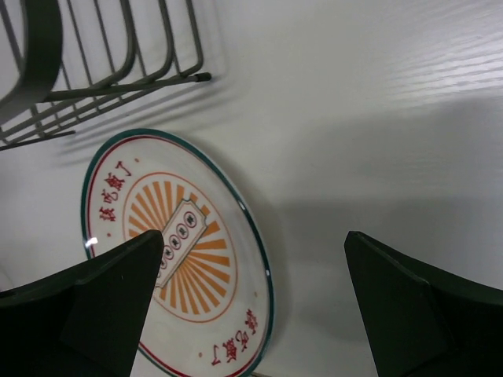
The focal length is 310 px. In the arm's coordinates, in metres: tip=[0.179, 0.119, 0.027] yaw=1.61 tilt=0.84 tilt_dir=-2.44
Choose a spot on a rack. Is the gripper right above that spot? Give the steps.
Rack: pixel (42, 66)
Where the gripper would land: (288, 217)
Error right in the image ≈ -0.020 m
Error up in the image ≈ 0.070 m
Image right, in the arm's axes = (cos(yaw), sin(yaw)) = (cos(1.61), sin(1.61)) = (-0.039, 0.999)
Image up, in the arm's axes = (-sin(yaw), cos(yaw)) = (-0.999, -0.039)
Move = error right × image right + error up × image up = -0.020 × (-0.039, 0.999) + 0.070 × (-0.999, -0.039) = (-0.069, -0.023) m
New position = tip + move = (0.179, 0.119) + (-0.069, -0.023) = (0.110, 0.096) m
Length of the move = √((-0.069)² + (-0.023)²) = 0.073 m
Lined up (within 0.02 m)? 0.073 ≥ 0.02, so no
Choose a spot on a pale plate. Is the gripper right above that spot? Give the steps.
Pale plate: pixel (149, 181)
Where the gripper would land: (288, 217)
Error right in the image ≈ -0.120 m
Error up in the image ≈ 0.009 m
Image right, in the arm's axes = (cos(yaw), sin(yaw)) = (cos(1.61), sin(1.61)) = (-0.039, 0.999)
Image up, in the arm's axes = (-sin(yaw), cos(yaw)) = (-0.999, -0.039)
Move = error right × image right + error up × image up = -0.120 × (-0.039, 0.999) + 0.009 × (-0.999, -0.039) = (-0.004, -0.120) m
New position = tip + move = (0.179, 0.119) + (-0.004, -0.120) = (0.175, -0.001) m
Length of the move = √((-0.004)² + (-0.120)²) = 0.120 m
Lined up (within 0.02 m)? 0.120 ≥ 0.02, so no
